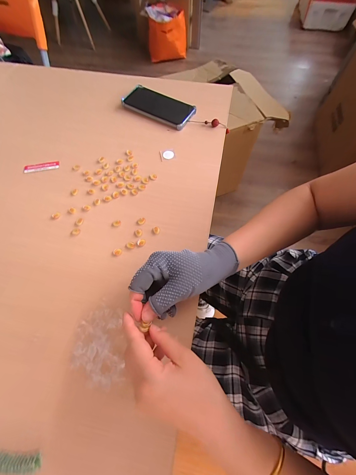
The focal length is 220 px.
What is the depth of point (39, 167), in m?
0.451
